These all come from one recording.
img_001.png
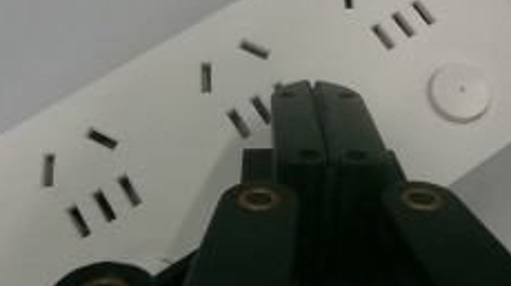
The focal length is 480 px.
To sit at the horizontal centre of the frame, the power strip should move right.
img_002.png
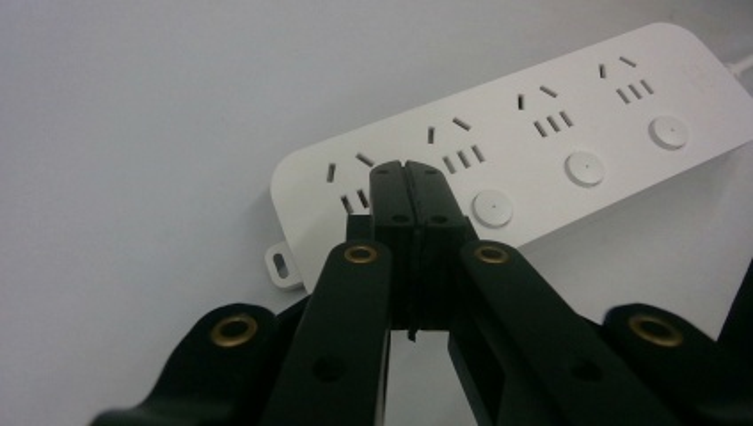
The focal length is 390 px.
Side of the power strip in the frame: right.
